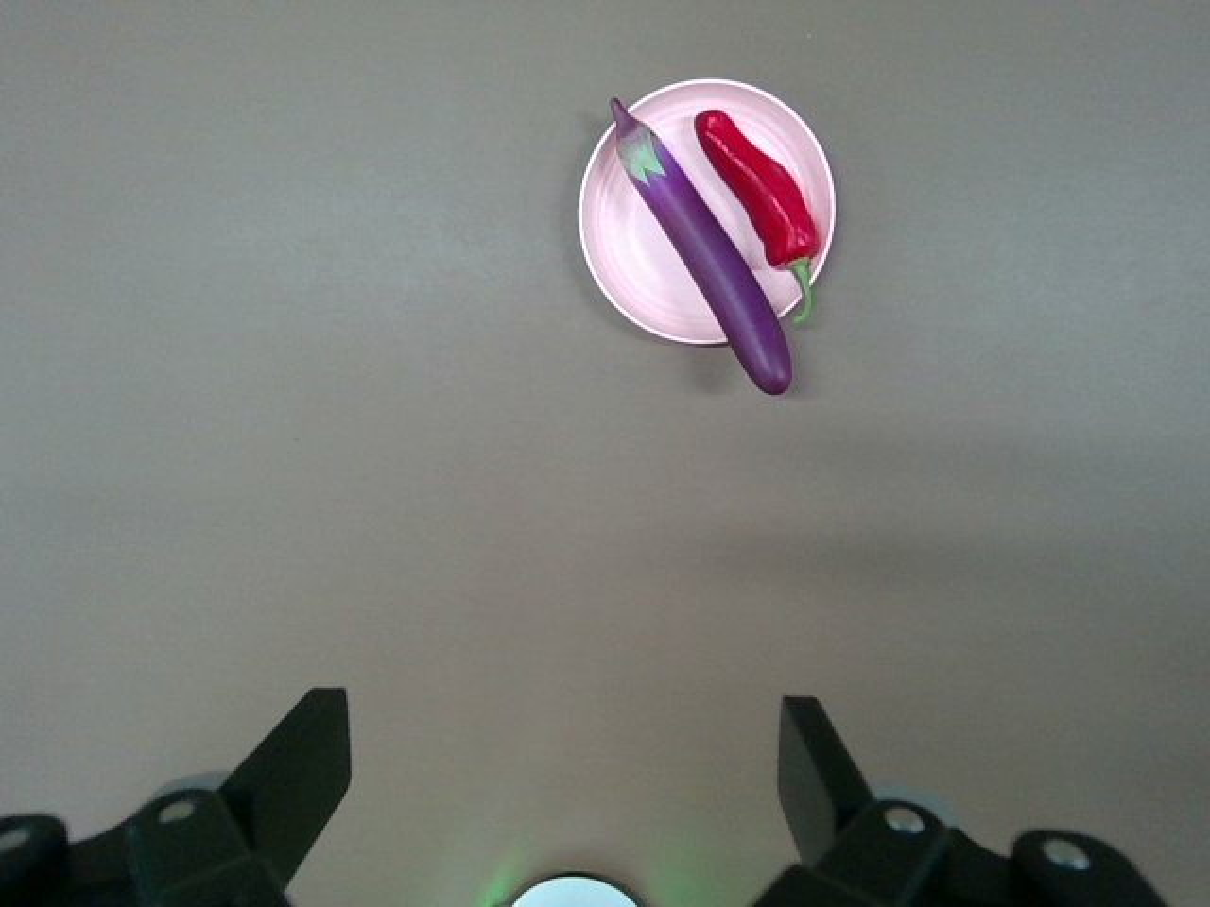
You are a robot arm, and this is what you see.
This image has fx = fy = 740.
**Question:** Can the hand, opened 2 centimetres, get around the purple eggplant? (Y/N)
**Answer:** N.

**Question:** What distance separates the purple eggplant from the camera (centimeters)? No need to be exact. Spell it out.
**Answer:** Fifty-four centimetres.

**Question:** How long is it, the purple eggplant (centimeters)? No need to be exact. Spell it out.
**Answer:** Twenty-five centimetres.

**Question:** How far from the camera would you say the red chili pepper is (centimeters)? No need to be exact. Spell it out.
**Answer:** Fifty-five centimetres.

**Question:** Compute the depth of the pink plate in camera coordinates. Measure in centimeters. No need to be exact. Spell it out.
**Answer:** Sixty centimetres.

